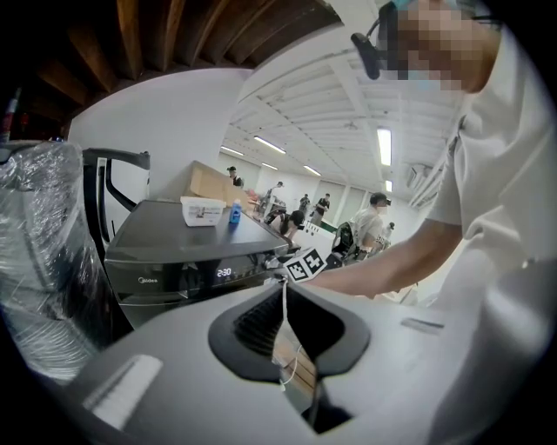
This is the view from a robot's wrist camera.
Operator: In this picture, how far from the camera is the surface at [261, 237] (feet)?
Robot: 1.8
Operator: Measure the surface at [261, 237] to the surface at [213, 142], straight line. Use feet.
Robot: 5.1
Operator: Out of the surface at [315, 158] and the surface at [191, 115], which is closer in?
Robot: surface at [191, 115]
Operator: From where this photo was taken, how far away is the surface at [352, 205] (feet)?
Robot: 14.1
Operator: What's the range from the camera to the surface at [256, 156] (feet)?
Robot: 15.6
